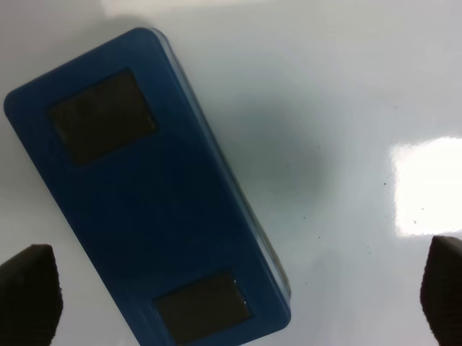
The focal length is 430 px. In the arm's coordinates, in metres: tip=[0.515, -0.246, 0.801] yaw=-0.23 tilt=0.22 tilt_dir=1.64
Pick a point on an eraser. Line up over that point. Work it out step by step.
Eraser: pixel (149, 187)
Spot straight below the gripper: (248, 251)
Offset right in the picture ~ -0.033 m
Offset up in the picture ~ 0.023 m
Picture right, in the arm's axes = (cos(yaw), sin(yaw)) = (cos(-0.23), sin(-0.23)) = (0.974, -0.228)
Picture up, in the arm's axes = (-sin(yaw), cos(yaw)) = (0.228, 0.974)
Move = offset right * picture right + offset up * picture up = -0.033 * (0.974, -0.228) + 0.023 * (0.228, 0.974) = (-0.027, 0.030) m
Goal = tip + move = (0.515, -0.246) + (-0.027, 0.030) = (0.488, -0.216) m
Length of the move = sqrt((-0.027)**2 + 0.030**2) = 0.040 m
Lined up already (within 0.02 m)? 0.040 >= 0.02, so no
